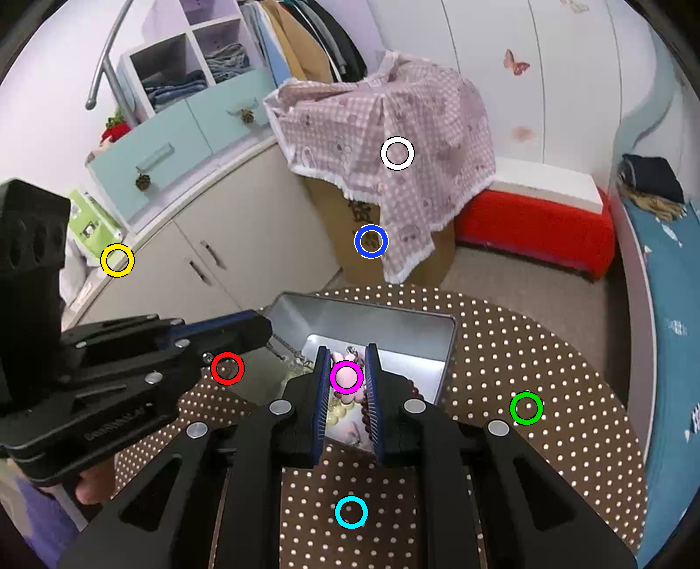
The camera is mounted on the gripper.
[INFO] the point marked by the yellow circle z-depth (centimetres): 56.8
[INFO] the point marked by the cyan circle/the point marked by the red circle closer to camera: point marked by the cyan circle
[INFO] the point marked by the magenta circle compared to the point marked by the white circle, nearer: point marked by the magenta circle
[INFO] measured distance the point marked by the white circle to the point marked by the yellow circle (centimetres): 82.5
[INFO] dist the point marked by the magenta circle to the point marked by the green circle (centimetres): 15.1
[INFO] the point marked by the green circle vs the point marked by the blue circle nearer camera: point marked by the green circle
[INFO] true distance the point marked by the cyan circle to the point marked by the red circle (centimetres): 20.2
